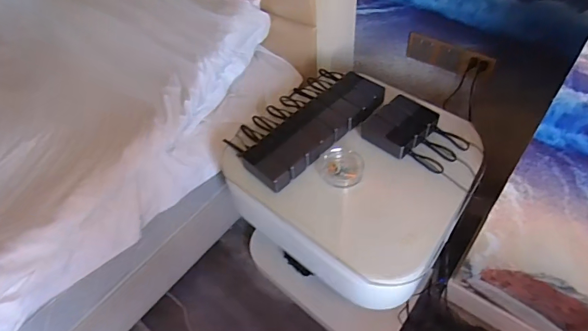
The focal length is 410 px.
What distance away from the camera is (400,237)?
99.1cm

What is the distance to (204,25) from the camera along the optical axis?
117.4 centimetres

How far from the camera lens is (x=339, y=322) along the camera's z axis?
4.084ft

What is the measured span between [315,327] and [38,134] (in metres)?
0.960

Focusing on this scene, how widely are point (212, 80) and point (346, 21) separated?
44.6cm

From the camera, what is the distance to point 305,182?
999mm

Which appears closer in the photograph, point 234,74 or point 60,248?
point 60,248

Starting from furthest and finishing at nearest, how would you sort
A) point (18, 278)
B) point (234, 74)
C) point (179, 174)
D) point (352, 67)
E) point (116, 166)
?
1. point (352, 67)
2. point (234, 74)
3. point (179, 174)
4. point (116, 166)
5. point (18, 278)

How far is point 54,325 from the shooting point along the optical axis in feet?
3.235

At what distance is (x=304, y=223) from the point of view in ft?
3.321

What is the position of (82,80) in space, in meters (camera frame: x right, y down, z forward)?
(-0.642, -0.257, 1.245)

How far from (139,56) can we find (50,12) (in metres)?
0.446

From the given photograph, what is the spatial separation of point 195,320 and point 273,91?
0.769 m

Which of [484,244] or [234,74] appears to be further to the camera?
[234,74]

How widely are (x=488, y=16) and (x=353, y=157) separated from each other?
46.4cm

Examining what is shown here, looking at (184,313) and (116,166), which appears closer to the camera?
(116,166)

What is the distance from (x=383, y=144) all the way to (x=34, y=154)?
91.6 centimetres

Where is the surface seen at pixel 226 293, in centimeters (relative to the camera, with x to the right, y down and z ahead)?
(-22.6, 42.5, 136.2)

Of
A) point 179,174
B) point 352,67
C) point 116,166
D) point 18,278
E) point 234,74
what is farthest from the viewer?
point 352,67

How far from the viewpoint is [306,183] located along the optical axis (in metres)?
1.000

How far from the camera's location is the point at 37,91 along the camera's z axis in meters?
1.218

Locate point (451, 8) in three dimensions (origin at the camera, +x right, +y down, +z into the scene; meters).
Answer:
(0.397, -0.396, 1.032)

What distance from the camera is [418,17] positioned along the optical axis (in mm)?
1121
